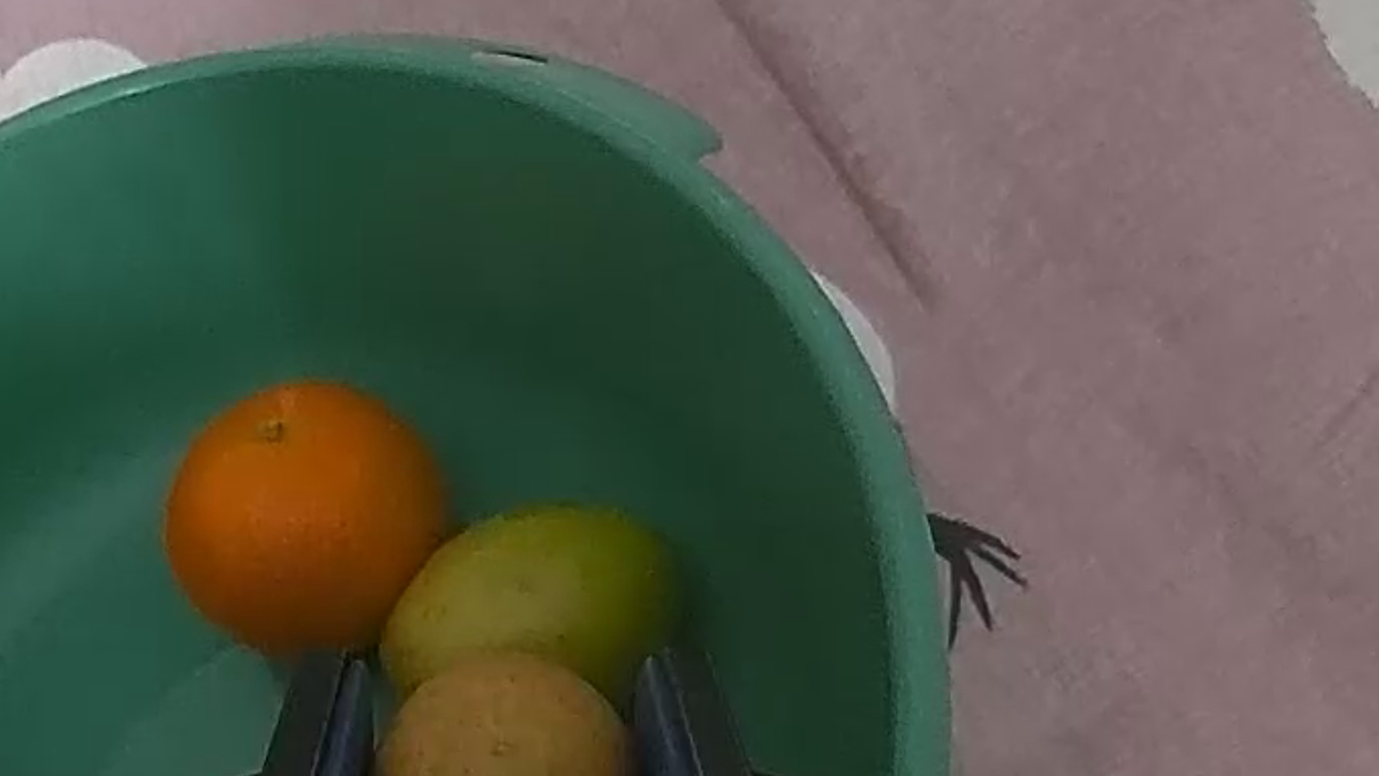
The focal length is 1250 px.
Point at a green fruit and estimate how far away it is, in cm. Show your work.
Location: (565, 579)
Opposite edges: (405, 593), (675, 610)
Size in the image = √((675 − 405)² + (610 − 593)²) = 271 px
Real size ≈ 3.8 cm
Distance = focal length × real size / size in the image = 1250 × 3.8 / 271 = 17.5 cm
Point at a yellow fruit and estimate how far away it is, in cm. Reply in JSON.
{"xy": [508, 770], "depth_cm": 10.2}
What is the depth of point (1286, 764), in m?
0.174
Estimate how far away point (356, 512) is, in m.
0.184
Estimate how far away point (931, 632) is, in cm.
10.6
